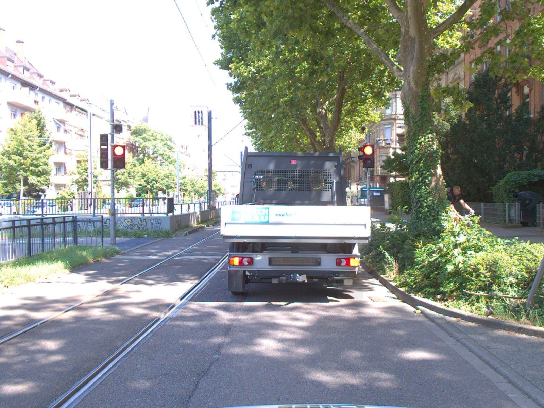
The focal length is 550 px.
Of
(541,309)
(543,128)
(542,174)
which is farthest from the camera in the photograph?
(543,128)

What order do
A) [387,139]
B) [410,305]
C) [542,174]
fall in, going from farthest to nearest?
[387,139] > [542,174] > [410,305]

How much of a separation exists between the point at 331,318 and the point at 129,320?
255cm

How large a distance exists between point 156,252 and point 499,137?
18.8 meters

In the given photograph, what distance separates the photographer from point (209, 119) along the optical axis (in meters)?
36.9

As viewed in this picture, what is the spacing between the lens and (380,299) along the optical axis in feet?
27.7

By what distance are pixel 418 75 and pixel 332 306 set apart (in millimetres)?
6547

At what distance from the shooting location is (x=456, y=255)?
7682 millimetres

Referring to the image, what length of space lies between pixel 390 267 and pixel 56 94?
76.4 m

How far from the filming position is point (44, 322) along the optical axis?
7.08 meters

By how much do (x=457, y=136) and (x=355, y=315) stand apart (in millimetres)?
21852

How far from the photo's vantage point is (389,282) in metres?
9.67

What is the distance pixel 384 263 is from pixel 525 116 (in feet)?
70.8

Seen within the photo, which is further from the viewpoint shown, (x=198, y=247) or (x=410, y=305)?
(x=198, y=247)

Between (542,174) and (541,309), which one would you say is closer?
(541,309)

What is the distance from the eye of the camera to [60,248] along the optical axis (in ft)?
46.8

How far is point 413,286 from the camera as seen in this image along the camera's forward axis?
8.76 meters

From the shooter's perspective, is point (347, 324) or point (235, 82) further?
point (235, 82)

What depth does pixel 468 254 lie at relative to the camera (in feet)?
25.5

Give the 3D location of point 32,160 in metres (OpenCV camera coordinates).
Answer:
(-20.30, -3.51, 47.23)

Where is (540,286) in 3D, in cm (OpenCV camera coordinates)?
(320, 94, 643)

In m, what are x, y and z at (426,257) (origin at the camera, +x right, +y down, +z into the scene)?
(2.46, 0.82, 8.68)

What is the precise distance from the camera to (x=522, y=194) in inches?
902
